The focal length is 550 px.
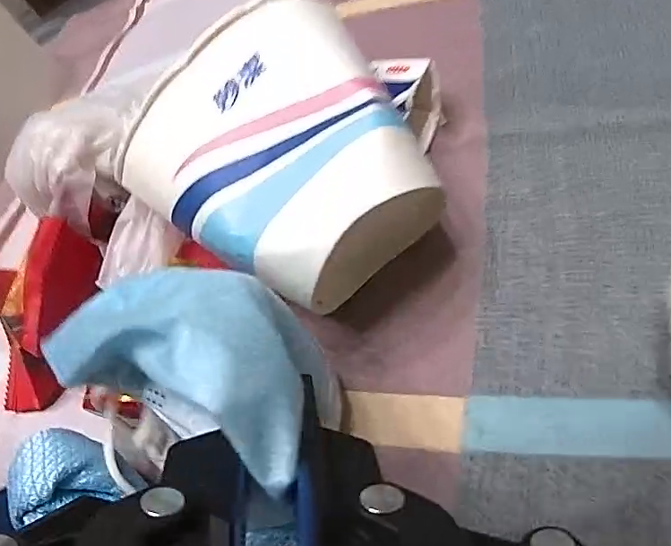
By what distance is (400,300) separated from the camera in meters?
0.17

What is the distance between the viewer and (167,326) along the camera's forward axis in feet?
0.36

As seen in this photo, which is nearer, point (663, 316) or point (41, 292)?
point (663, 316)

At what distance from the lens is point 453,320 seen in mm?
157

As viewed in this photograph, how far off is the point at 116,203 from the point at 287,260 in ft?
0.33

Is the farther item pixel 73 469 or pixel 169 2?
pixel 169 2

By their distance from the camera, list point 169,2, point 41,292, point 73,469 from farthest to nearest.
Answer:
point 169,2 → point 41,292 → point 73,469

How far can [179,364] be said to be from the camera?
10.7 centimetres

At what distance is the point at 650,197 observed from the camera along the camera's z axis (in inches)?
5.87

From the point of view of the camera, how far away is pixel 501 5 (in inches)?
8.73

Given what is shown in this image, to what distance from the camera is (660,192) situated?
0.15 meters

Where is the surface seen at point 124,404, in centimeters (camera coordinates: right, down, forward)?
(-6.1, 3.9, 15.0)

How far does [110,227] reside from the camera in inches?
8.05

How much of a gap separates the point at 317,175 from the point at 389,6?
0.537ft

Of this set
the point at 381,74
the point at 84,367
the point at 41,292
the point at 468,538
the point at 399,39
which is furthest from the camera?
the point at 399,39

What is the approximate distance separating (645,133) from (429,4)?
0.426 ft

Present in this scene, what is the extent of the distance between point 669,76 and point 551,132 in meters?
0.06

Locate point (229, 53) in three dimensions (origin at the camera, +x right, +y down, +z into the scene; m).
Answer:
(-0.031, -0.067, 0.157)

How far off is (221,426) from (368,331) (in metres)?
0.07

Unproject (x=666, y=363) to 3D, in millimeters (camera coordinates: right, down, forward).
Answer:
(87, 24, 125)

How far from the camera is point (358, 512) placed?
82mm

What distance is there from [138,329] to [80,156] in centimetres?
11.1

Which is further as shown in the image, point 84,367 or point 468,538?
point 84,367
